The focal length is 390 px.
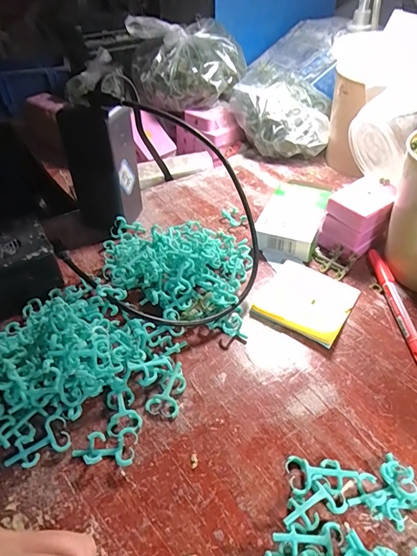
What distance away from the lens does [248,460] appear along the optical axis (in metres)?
0.25

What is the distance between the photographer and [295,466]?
0.25 m

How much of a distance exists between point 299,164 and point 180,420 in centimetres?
39.8

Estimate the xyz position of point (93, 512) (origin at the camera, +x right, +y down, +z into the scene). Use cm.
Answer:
(-6.8, 13.8, 23.1)

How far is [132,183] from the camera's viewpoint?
1.348 feet

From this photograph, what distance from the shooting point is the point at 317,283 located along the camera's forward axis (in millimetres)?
370

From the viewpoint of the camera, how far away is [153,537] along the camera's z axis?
222 mm

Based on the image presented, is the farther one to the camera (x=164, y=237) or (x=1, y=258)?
(x=164, y=237)

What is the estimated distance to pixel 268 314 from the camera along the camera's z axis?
33.5 centimetres

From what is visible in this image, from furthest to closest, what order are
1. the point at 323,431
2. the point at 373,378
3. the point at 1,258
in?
1. the point at 1,258
2. the point at 373,378
3. the point at 323,431

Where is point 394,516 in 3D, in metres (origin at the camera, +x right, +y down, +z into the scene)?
(0.107, 0.137, 0.224)

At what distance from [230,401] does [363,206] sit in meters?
0.22

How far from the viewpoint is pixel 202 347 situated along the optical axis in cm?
31.9

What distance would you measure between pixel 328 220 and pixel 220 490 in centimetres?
26.6

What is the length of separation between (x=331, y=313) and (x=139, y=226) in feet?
0.71

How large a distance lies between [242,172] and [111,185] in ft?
0.67

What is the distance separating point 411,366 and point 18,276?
12.84 inches

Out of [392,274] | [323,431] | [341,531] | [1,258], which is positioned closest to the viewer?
[341,531]

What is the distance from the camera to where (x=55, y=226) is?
17.65 inches

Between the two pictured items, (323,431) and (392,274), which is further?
(392,274)

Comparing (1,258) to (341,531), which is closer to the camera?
(341,531)

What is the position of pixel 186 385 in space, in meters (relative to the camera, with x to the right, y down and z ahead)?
(-0.016, 0.080, 0.291)

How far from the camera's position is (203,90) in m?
0.53
